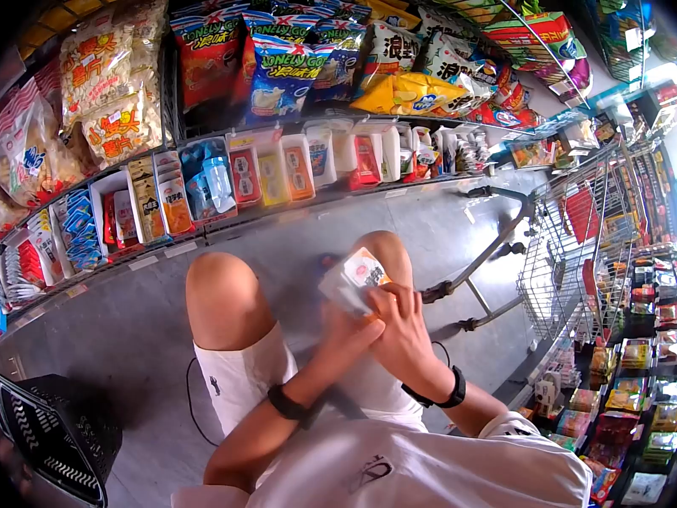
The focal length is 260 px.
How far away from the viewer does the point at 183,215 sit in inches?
22.32

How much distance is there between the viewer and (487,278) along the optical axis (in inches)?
48.27

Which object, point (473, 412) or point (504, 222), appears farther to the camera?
point (504, 222)

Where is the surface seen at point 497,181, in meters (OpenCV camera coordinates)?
(0.948, -0.443, 1.315)

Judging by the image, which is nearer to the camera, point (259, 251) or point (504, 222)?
point (259, 251)

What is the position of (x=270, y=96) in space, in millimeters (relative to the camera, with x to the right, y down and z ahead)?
(-122, -277, 388)

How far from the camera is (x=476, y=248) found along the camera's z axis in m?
1.19

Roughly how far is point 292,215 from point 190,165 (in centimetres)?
33.4

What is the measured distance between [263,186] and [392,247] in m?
0.41

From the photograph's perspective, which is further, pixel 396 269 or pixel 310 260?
pixel 310 260

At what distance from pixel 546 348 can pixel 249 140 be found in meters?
1.90

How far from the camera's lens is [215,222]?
639 mm

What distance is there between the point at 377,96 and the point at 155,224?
0.65m

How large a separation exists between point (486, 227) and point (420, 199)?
507 millimetres

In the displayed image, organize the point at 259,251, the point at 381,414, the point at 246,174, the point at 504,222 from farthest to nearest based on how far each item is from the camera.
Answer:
the point at 504,222 > the point at 259,251 > the point at 246,174 > the point at 381,414

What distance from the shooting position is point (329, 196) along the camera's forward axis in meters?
0.78

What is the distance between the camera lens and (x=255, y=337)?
34.0cm

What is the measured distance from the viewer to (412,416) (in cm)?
47.7

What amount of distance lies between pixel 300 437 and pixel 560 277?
43.88 inches

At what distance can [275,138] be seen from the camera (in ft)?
1.42

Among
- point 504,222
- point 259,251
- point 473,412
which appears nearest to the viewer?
point 473,412

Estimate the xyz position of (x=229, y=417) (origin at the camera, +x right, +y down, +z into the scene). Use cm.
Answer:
(-17.6, 25.7, 32.9)

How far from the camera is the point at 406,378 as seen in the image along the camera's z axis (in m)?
0.33
